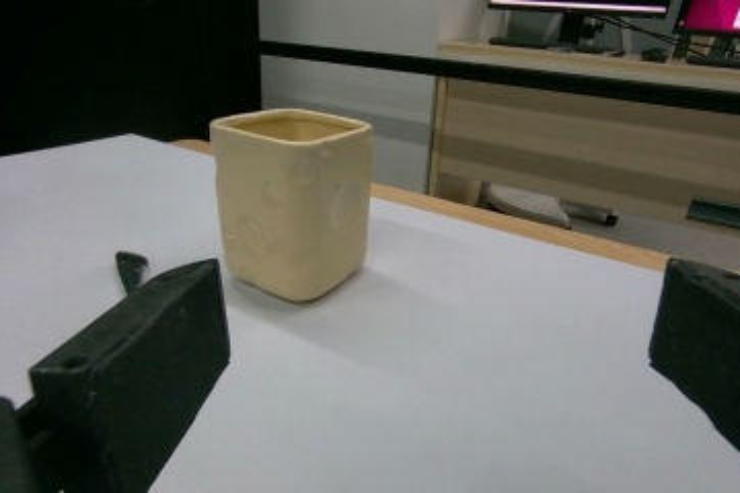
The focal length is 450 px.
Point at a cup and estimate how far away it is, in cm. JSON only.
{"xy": [292, 200], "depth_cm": 25.3}
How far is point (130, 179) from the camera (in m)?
0.48
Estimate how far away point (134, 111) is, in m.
1.24
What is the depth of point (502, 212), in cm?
208.9
